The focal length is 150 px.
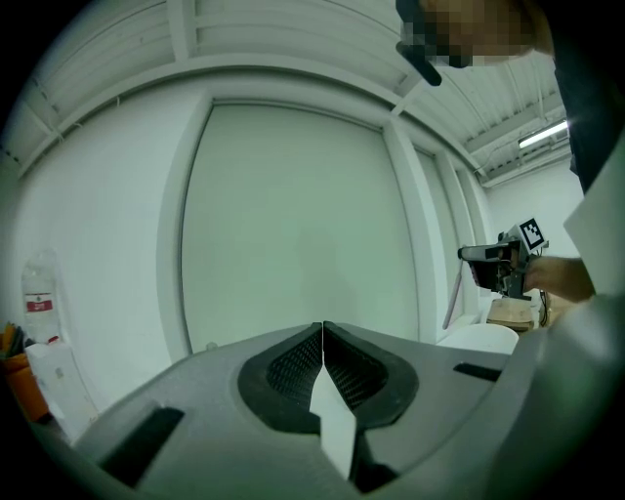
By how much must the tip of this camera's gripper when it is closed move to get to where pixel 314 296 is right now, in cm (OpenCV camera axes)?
(-0.7, 19.5, 65.5)

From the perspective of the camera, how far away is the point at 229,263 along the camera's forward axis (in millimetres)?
659

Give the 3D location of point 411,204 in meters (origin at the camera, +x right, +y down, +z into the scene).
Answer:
(0.792, -0.372, 1.054)

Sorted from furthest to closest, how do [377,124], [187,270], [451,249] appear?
[451,249]
[377,124]
[187,270]

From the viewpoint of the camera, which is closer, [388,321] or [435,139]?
[388,321]

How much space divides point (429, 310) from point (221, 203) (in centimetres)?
157.6

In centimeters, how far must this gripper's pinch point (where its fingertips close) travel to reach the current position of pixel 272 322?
68.4

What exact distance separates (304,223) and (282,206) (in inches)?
5.93

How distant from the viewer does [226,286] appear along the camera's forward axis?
0.639 m

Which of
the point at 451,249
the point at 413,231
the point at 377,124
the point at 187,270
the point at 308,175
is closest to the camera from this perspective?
the point at 187,270

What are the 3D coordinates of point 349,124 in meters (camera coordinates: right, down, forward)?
(0.312, -1.147, 1.087)

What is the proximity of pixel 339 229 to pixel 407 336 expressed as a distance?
0.985 metres

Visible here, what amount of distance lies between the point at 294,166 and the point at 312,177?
0.130 meters

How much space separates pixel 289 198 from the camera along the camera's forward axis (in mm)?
804

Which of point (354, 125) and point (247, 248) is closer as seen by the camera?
point (247, 248)

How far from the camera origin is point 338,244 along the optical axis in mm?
854

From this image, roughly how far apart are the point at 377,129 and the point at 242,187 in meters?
1.412

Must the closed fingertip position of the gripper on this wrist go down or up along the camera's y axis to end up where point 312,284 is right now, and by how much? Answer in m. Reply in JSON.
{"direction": "down", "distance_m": 0.132}

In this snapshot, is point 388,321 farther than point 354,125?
No

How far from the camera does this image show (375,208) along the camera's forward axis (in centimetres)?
99.7

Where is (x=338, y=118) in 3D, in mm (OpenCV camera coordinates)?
(210, -1175, 1050)

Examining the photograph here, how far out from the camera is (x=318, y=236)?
82.4 cm

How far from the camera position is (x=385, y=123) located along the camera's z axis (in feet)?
3.683

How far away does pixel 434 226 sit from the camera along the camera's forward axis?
0.982m

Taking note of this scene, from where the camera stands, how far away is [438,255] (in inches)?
37.52

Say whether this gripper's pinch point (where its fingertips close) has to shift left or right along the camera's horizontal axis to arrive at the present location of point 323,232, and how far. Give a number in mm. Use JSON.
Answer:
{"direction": "right", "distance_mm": 43}

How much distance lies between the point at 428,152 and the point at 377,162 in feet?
3.835
